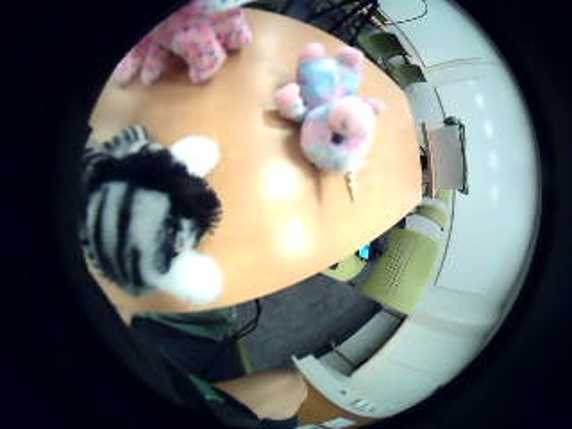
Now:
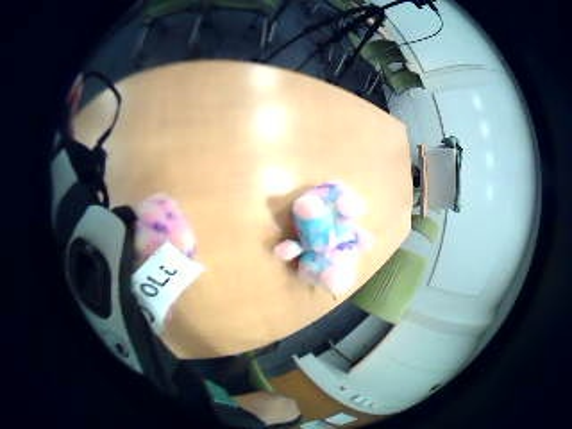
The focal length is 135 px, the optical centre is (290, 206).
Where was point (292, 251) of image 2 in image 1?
[294, 100]
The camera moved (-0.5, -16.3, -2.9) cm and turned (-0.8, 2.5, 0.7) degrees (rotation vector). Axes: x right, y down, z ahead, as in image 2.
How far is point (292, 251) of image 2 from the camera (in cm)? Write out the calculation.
Same point in image 1: (294, 100)
Lens distortion: too large to triangulate
Depth by eye ~ 14.3 cm
